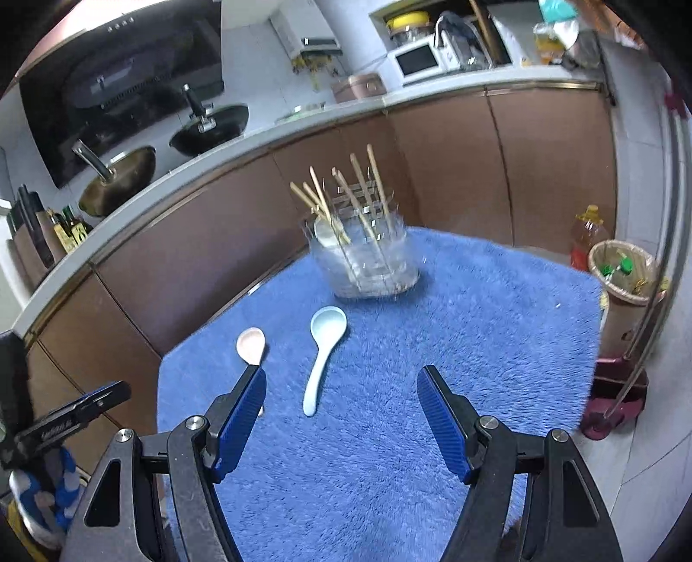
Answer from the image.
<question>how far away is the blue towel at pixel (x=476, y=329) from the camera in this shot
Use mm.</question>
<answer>274 millimeters.</answer>
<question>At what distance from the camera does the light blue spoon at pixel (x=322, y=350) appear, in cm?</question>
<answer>33.3 centimeters.</answer>
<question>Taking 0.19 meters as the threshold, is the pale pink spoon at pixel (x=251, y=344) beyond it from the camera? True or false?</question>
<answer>True.</answer>
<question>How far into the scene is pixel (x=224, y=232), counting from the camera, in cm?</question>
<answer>62.7 centimeters.</answer>
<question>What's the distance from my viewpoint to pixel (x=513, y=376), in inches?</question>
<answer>8.3 inches.</answer>
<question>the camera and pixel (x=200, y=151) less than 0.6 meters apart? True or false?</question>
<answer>False.</answer>
